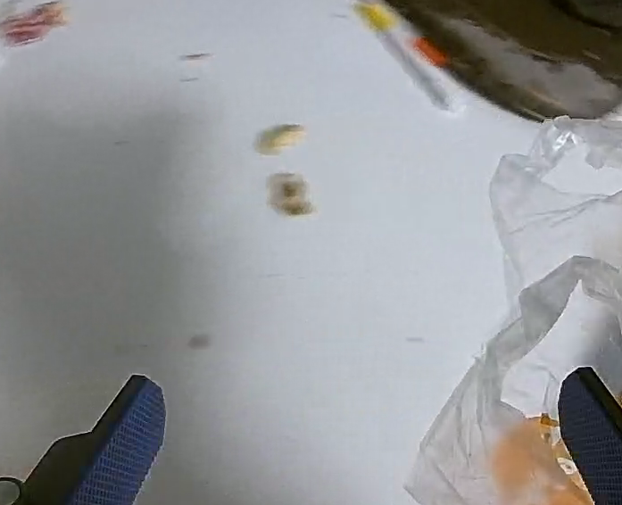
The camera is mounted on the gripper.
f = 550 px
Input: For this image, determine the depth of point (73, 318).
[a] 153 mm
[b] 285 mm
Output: b
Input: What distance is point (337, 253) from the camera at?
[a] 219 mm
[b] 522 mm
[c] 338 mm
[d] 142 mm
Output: c
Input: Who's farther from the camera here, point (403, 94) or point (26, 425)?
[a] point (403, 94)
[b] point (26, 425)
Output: a
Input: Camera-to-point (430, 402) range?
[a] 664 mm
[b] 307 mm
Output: b
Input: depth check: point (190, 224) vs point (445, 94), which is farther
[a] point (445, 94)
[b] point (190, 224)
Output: a
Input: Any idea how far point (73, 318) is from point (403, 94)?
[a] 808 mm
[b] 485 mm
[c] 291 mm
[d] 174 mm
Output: c
